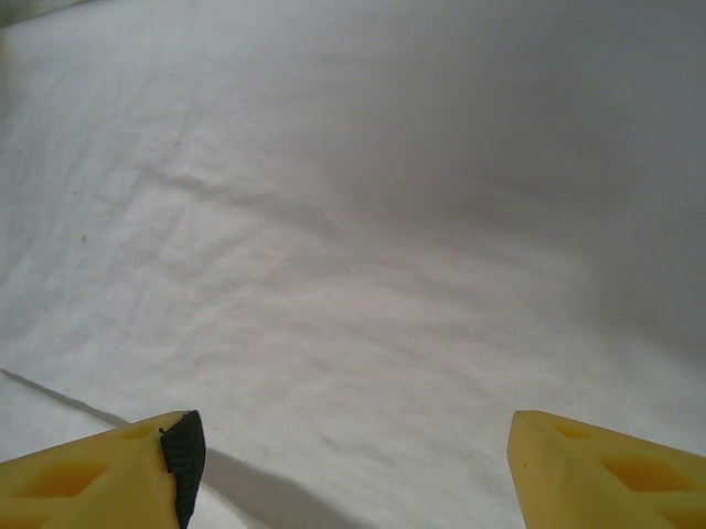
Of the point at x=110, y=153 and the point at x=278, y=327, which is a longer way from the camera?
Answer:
the point at x=110, y=153
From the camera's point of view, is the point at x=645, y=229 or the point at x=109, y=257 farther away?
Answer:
the point at x=109, y=257
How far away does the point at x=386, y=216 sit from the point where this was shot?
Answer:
151 millimetres
